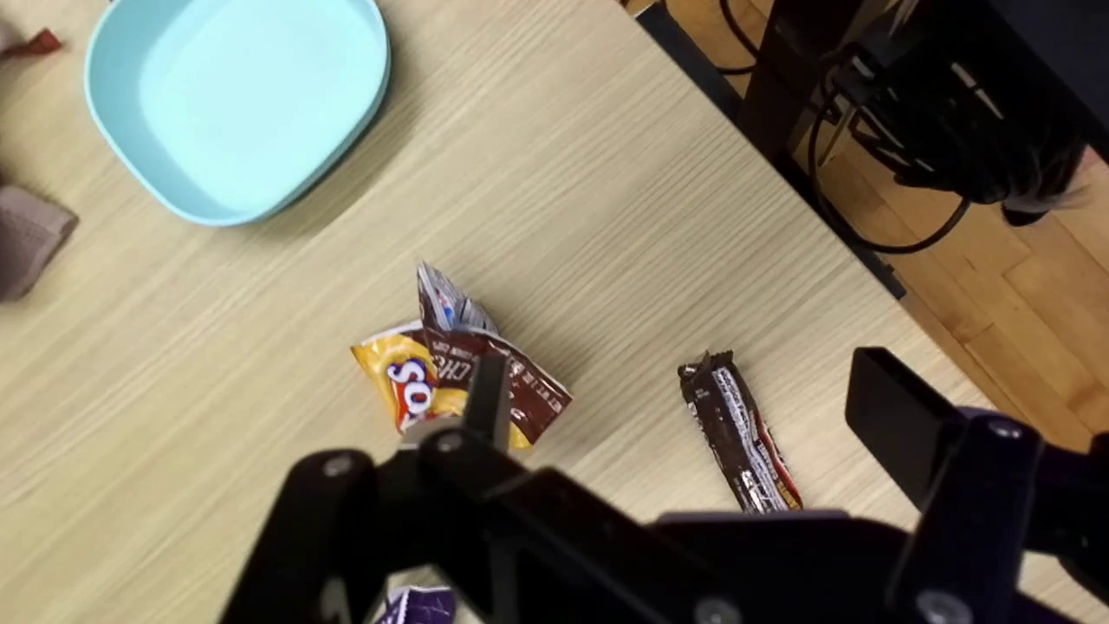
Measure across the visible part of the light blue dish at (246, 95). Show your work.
Actual size ≈ 18.9 cm
Edges: (90, 113), (377, 113)
Size in pixels = 377 − 90 = 287 px
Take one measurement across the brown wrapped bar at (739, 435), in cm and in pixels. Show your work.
Actual size ≈ 3.3 cm
Edges: (711, 449), (765, 424)
Size in pixels = √((765 − 711)² + (449 − 424)²) = 60 px
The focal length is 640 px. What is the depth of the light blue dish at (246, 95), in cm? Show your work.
Depth = focal length × actual size / size in pixels = 640 × 18.9 / 287 = 42.1 cm
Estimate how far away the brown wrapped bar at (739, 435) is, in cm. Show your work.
Depth = focal length × actual size / size in pixels = 640 × 3.3 / 60 = 35.2 cm
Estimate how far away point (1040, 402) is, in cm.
97.6
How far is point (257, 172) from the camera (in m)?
0.421
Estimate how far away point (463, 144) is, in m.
0.403
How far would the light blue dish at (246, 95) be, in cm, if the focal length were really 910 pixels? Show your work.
Depth = focal length × actual size / size in pixels = 910 × 18.9 / 287 = 59.9 cm
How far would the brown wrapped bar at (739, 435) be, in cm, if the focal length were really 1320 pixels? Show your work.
Depth = focal length × actual size / size in pixels = 1320 × 3.3 / 60 = 72.6 cm
